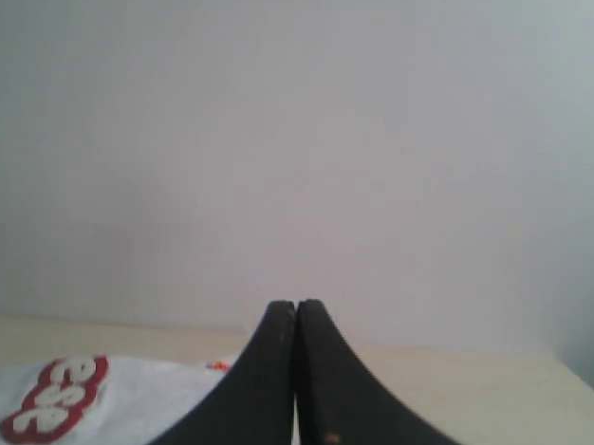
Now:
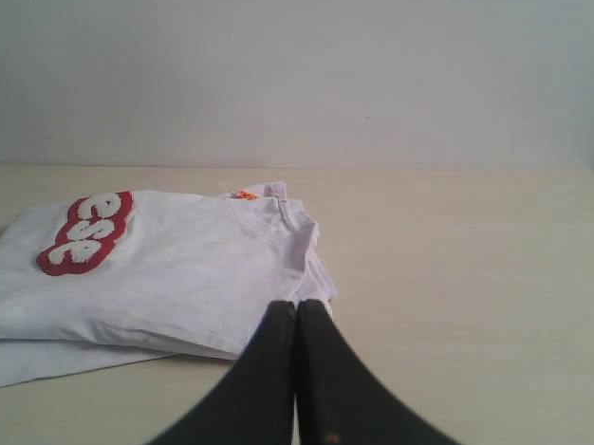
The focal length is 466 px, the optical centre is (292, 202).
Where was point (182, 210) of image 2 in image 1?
[156, 378]
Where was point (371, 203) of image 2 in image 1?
hidden
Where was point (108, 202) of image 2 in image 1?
[82, 366]
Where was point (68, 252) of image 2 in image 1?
[34, 420]
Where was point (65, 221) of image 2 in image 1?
[36, 384]
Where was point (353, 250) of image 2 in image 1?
hidden
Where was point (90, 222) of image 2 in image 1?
[61, 387]
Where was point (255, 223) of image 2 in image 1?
hidden
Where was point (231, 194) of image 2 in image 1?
[206, 364]
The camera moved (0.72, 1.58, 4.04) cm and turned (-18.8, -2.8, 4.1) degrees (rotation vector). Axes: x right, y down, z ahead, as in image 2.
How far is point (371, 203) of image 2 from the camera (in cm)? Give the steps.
Same point in image 1: hidden, so can't triangulate
Depth by eye: about 60.7 cm
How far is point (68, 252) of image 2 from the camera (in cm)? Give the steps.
Same point in image 1: (34, 420)
Lens distortion: small
Without the rotation = (34, 420) rotated by (18.8, 2.8, -4.1) degrees = (94, 265)
Parallax in x = 94 - 68 = 26 px
Pixels from centre = 94 - 292 = -198 px
Depth = (focal length * move right - pixels from centre * move ahead) / parallax = (466 * 0.72 - (-198) * 4.04) / 26 = (335.52 - (-799.92)) / 26 = 1135.44 / 26 = 43.7 cm
